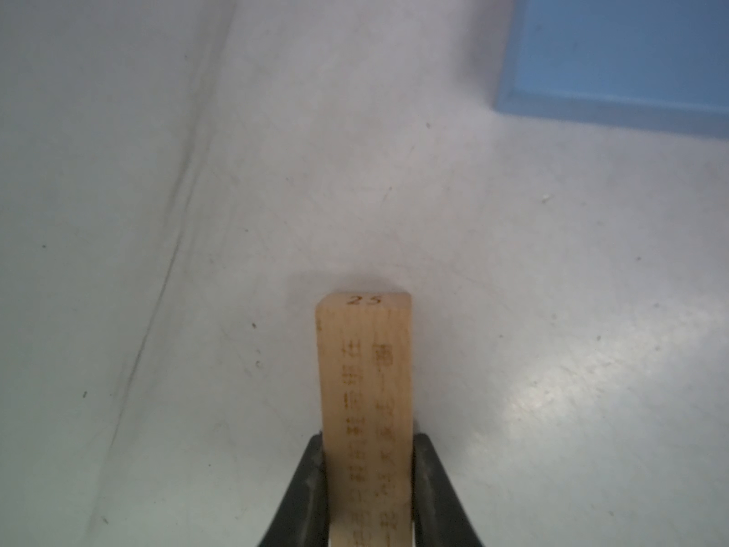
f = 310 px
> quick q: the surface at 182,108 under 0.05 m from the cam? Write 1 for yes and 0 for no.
0
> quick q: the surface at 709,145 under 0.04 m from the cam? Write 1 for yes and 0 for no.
0
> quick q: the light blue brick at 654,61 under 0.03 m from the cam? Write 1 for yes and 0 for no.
0
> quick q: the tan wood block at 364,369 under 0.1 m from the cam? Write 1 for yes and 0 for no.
1
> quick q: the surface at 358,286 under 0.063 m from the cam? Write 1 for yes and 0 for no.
0
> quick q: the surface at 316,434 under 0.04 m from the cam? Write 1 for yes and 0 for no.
0
